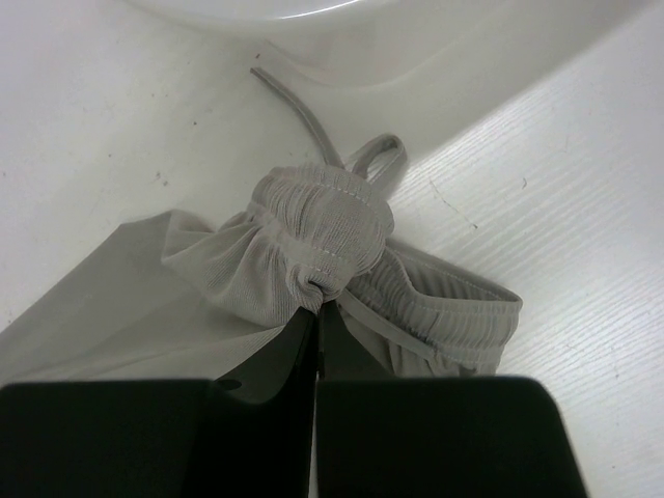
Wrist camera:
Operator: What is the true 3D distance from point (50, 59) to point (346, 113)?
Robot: 22.4cm
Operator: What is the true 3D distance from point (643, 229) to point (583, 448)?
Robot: 13.5cm
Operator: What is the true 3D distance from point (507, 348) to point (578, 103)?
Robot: 14.9cm
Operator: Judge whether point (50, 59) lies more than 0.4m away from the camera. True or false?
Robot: false
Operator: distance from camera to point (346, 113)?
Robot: 25.7cm
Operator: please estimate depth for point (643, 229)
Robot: 23.0cm
